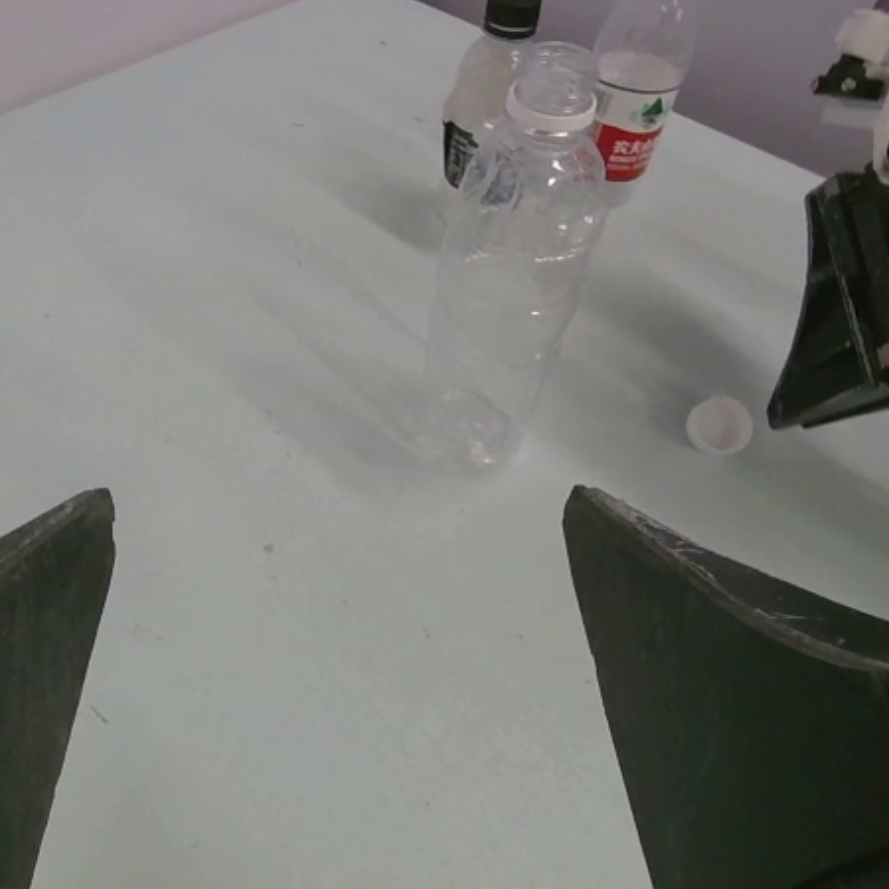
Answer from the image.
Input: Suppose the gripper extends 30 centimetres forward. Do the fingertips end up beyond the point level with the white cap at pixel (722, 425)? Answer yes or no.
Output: Yes.
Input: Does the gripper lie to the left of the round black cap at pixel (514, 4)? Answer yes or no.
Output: Yes.
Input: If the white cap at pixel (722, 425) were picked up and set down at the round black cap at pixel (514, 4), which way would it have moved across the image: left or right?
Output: left
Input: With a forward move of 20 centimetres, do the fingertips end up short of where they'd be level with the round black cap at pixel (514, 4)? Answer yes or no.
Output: Yes.
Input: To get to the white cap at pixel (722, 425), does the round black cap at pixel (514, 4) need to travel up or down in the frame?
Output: down
